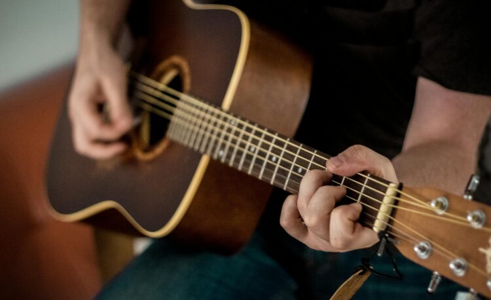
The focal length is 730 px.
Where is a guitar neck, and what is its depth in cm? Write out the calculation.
Location: (265, 152)
Endpoints: (173, 115), (381, 200)
Apparent span = sqrt((381 - 173)**2 + (200 - 115)**2) = 225 px
Actual span ~ 32.1 cm
Distance = focal length * actual span / apparent span = 730 * 32.1 / 225 = 104.1 cm
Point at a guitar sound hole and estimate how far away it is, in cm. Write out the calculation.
Location: (159, 108)
Endpoints: (141, 159), (177, 57)
Apparent span = sqrt((177 - 141)**2 + (159 - 57)**2) = 108 px
Actual span ~ 20.1 cm
Distance = focal length * actual span / apparent span = 730 * 20.1 / 108 = 135.9 cm
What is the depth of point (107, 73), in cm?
141.0
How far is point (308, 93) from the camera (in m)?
1.194
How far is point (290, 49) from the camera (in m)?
1.225
